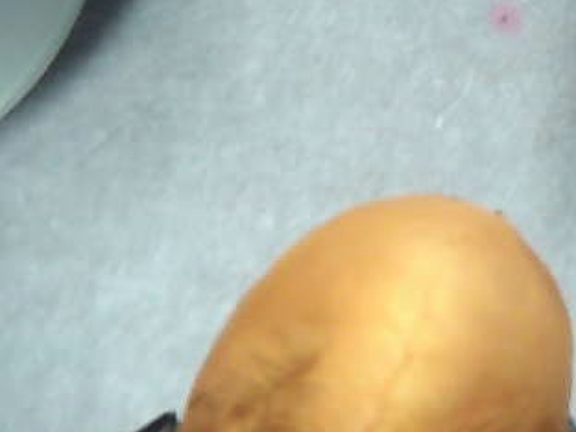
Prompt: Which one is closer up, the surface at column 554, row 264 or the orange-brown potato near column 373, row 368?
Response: The orange-brown potato near column 373, row 368 is closest.

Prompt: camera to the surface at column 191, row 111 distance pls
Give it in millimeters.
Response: 343 mm, roughly.

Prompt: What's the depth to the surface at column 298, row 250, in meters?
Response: Maybe 0.112 m.

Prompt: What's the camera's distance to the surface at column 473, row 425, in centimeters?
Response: 9.1 cm or so.

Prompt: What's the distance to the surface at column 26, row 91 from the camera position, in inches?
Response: Looks like 13.0 in.

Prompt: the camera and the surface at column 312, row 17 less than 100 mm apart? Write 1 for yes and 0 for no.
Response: 0

